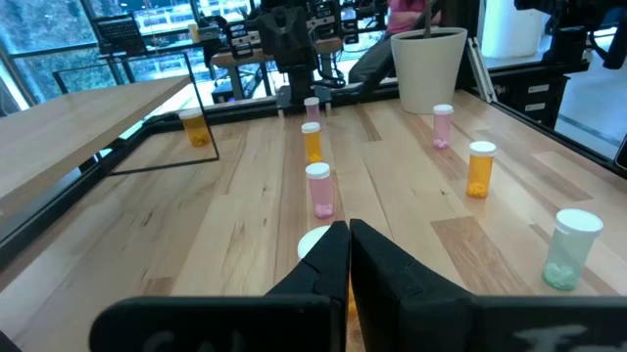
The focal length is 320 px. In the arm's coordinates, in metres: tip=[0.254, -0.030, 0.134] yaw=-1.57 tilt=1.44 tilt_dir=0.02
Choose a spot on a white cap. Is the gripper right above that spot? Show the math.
White cap: pixel (578, 221)
Going straight down, the gripper lands: below the picture
Offset right in the picture ≈ 0.167 m
Offset up in the picture ≈ 0.096 m
Picture right, in the arm's axes = (cos(yaw), sin(yaw)) = (cos(-1.57), sin(-1.57)) = (0.001, -1.000)
Picture up, in the arm's axes = (-sin(yaw), cos(yaw)) = (1.000, 0.001)
Move = offset right × picture right + offset up × picture up = 0.167 × (0.001, -1.000) + 0.096 × (1.000, 0.001) = (0.096, -0.167) m
Goal = tip + move = (0.254, -0.030) + (0.096, -0.167) = (0.350, -0.197) m
Distance to move = √(0.096² + (-0.167)²) = 0.193 m
Lined up (within 0.02 m)? 0.193 ≥ 0.02, so no
